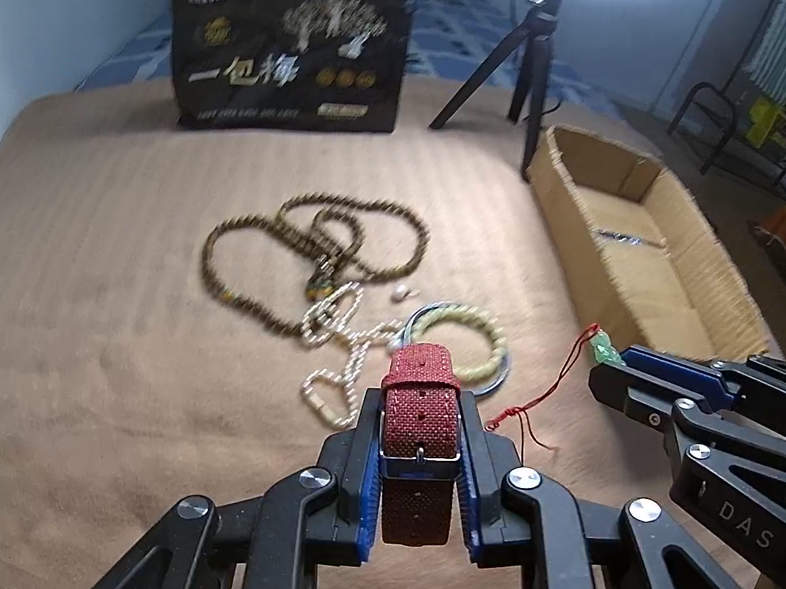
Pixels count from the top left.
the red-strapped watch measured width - 1.9 cm.
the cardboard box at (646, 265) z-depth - 34.8 cm.
